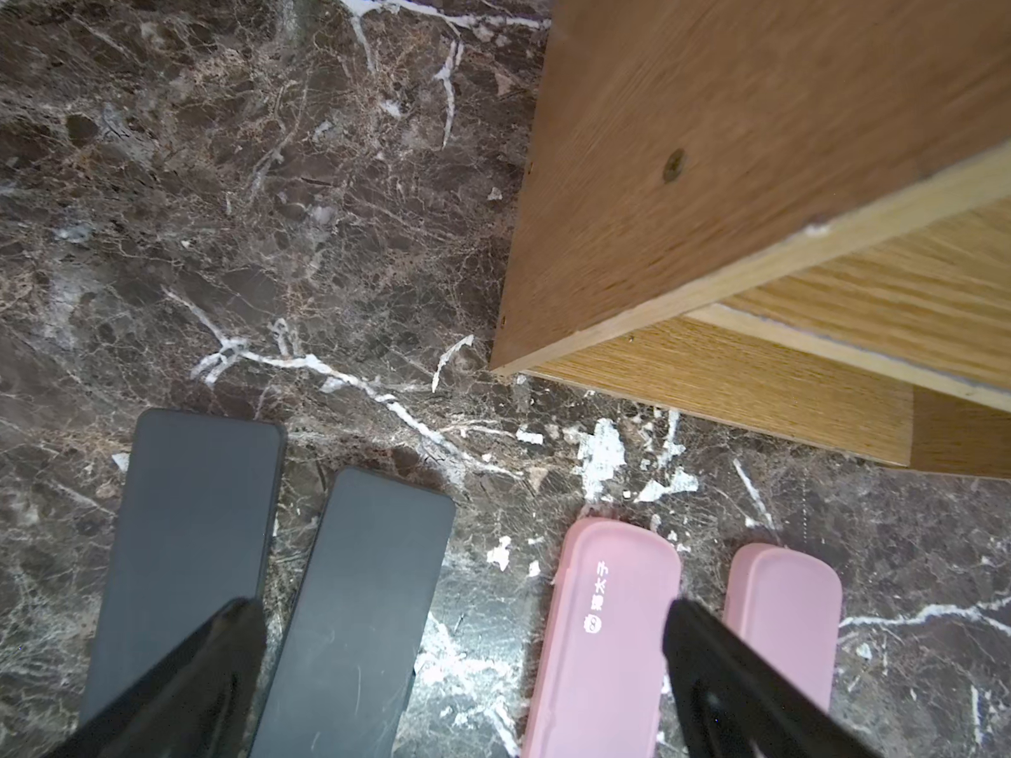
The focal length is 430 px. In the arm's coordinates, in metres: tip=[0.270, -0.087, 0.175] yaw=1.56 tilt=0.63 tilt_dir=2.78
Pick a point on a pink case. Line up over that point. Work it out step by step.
Pink case: pixel (592, 722)
Spot straight below the gripper: (401, 514)
Error right in the picture ≈ 0.112 m
Error up in the picture ≈ -0.115 m
Picture right, in the arm's axes = (cos(yaw), sin(yaw)) = (cos(1.56), sin(1.56)) = (0.011, 1.000)
Picture up, in the arm's axes = (-sin(yaw), cos(yaw)) = (-1.000, 0.011)
Move = error right × picture right + error up × picture up = 0.112 × (0.011, 1.000) + (-0.115) × (-1.000, 0.011) = (0.116, 0.111) m
Target = tip + move = (0.270, -0.087) + (0.116, 0.111) = (0.386, 0.024) m
Length of the move = √(0.116² + 0.111²) = 0.161 m
Already lined up (within 0.02 m)? 0.161 ≥ 0.02, so no
